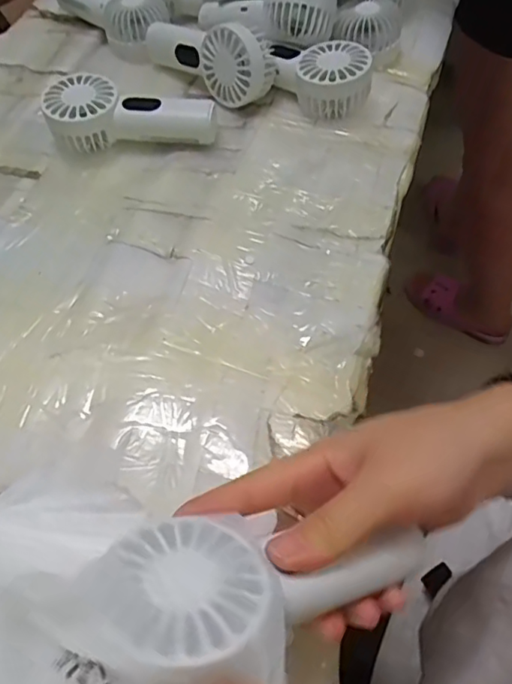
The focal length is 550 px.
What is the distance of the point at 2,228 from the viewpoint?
413 mm

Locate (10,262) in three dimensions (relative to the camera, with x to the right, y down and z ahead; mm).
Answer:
(-177, -57, 394)

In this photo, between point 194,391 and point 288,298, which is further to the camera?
point 288,298

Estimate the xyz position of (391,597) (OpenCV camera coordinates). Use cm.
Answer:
(5.8, 11.0, 23.5)

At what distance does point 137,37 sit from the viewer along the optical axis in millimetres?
513

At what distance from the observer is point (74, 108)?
43.0 cm

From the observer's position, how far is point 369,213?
0.403m

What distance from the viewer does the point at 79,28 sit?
554mm

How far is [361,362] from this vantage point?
1.147 ft

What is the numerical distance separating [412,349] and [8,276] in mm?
956

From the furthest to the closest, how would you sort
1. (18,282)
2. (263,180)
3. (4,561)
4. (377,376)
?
(377,376) > (263,180) > (18,282) > (4,561)

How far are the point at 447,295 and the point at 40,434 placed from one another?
3.388ft

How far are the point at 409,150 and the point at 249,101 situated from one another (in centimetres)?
14.0

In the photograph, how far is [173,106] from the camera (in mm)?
438

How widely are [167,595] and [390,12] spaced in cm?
50.9

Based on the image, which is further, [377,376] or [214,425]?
[377,376]

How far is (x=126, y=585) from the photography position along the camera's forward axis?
0.627 feet

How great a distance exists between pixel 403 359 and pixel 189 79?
83.3 cm

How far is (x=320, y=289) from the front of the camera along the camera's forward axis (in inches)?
14.71

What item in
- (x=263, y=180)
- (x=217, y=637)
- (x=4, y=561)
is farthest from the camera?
(x=263, y=180)

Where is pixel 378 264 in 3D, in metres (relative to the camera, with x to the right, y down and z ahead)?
(0.087, -0.054, 0.387)

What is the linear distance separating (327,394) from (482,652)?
160 millimetres

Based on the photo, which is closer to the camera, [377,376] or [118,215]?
[118,215]
